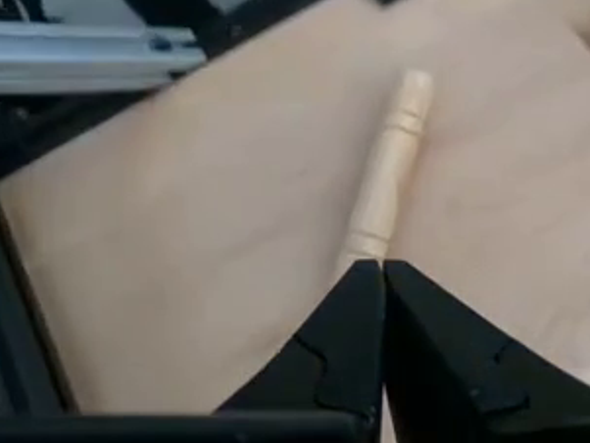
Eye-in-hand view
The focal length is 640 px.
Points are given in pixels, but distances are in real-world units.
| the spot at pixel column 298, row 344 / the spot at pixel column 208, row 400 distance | 18.2 centimetres |
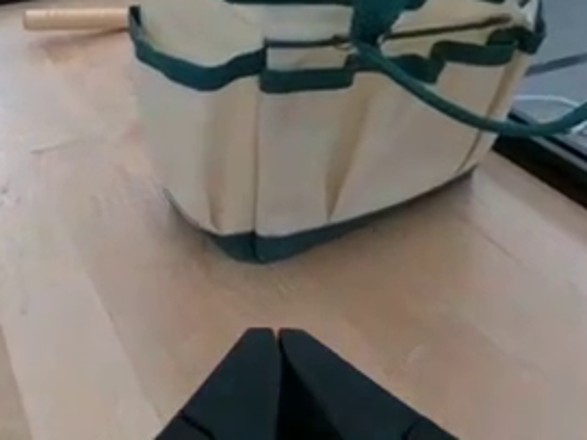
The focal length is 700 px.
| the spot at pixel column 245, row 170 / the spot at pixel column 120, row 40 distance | 33.9 centimetres |
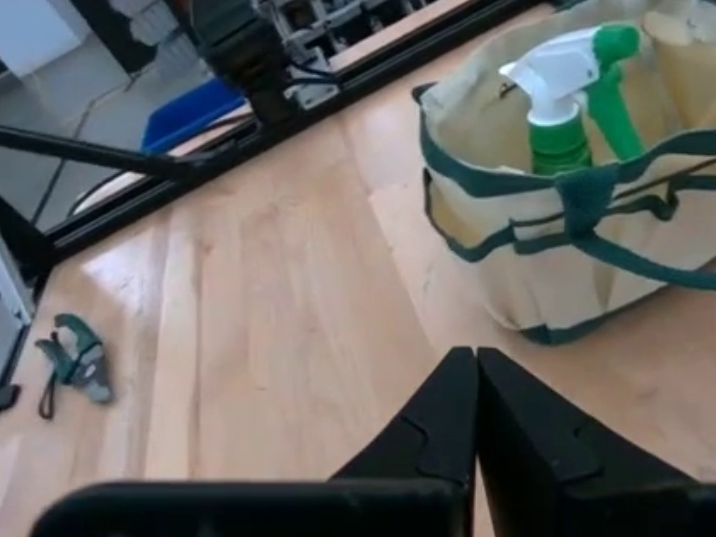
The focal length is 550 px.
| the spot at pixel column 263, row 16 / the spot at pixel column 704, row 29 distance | 49.6 centimetres |
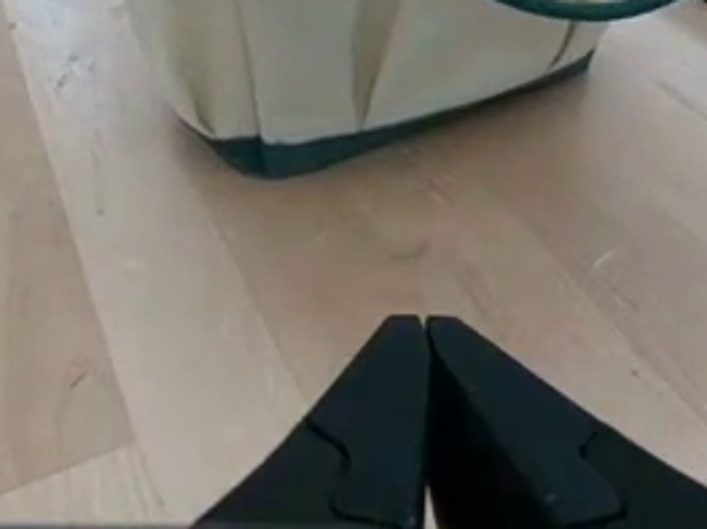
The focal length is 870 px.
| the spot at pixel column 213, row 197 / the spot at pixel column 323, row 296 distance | 6.4 centimetres |
